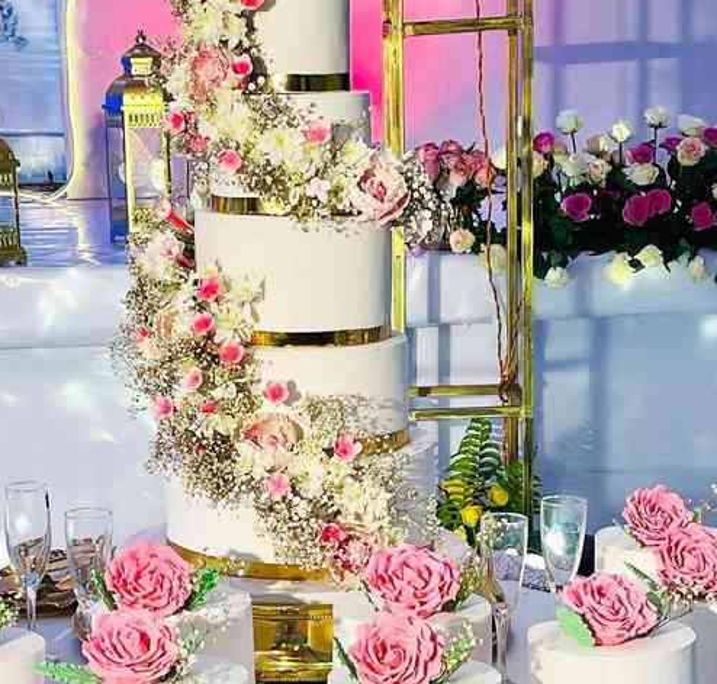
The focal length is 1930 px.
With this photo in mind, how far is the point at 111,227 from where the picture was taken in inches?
193

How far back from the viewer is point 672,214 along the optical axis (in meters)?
4.76

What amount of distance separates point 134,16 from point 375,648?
4368 millimetres

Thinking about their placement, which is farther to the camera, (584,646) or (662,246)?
(662,246)

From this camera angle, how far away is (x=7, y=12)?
20.3 feet

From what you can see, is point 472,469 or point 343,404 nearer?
point 343,404

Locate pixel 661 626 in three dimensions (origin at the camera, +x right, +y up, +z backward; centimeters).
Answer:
(35, -33, -223)

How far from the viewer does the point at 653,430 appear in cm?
506

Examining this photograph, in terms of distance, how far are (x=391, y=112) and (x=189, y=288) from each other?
1408 mm

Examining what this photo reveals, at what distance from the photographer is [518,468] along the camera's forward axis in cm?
432

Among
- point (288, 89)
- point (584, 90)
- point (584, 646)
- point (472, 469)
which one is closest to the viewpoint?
point (584, 646)

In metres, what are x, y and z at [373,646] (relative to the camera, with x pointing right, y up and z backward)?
(0.02, -0.32, -2.03)

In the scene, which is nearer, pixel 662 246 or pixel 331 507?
pixel 331 507

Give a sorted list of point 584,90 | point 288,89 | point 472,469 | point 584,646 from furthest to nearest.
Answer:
point 584,90 > point 472,469 > point 288,89 > point 584,646

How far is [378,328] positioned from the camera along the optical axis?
8.45 ft

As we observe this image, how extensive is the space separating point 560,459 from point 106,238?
1313mm

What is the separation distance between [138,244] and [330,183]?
35 centimetres

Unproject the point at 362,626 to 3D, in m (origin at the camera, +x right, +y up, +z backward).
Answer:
(0.00, -0.31, -2.08)

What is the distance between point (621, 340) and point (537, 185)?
50 centimetres

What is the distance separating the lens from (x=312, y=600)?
251 cm

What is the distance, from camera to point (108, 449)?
4.66 metres

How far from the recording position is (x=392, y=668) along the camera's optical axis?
2020 millimetres

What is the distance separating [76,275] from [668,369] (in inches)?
63.2
